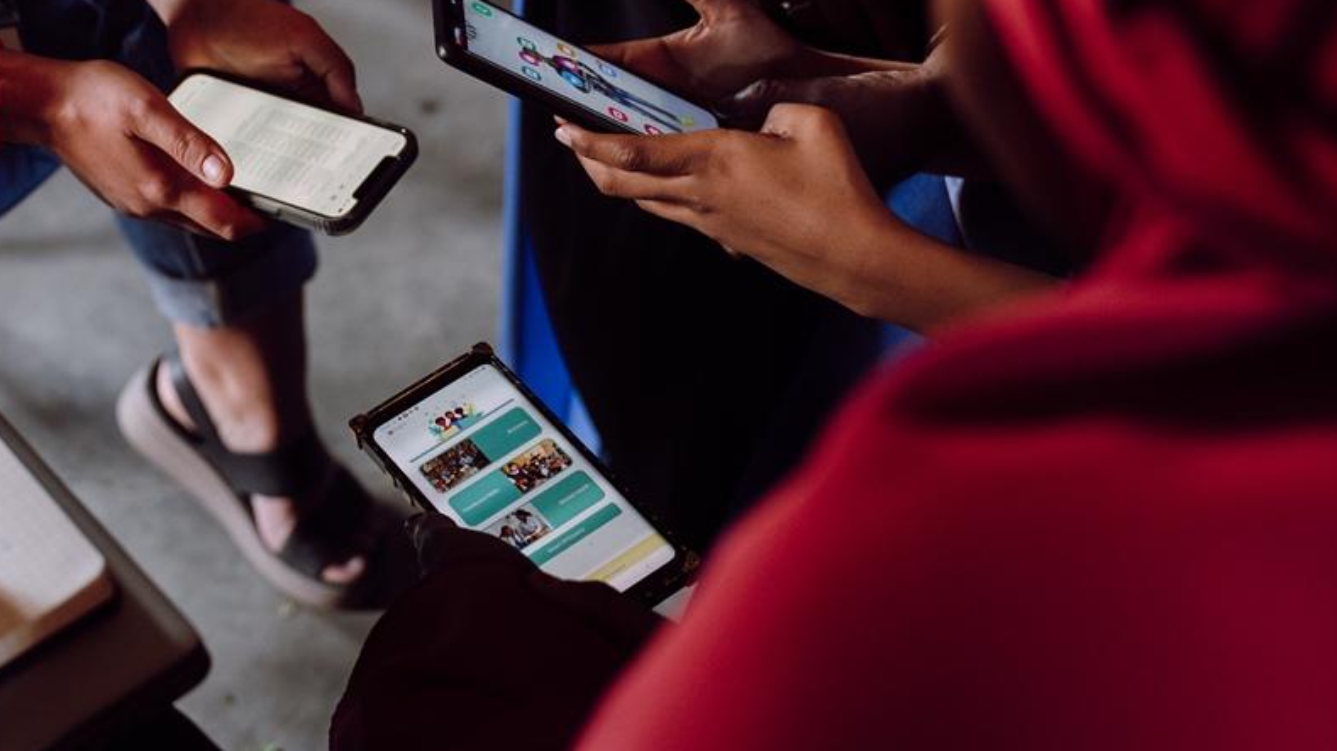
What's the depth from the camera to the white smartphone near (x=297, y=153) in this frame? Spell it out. Nine hundred thirty-nine millimetres.
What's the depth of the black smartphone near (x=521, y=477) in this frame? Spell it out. Eight hundred forty-seven millimetres.
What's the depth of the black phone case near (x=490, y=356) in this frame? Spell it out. Eight hundred eighty millimetres.
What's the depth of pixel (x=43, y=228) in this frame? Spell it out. One thousand four hundred five millimetres.
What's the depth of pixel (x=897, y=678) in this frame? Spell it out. Five hundred thirteen millimetres.
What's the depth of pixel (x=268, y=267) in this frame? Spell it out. One thousand eighty-three millimetres.
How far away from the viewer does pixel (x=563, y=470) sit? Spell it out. Eight hundred forty-nine millimetres.
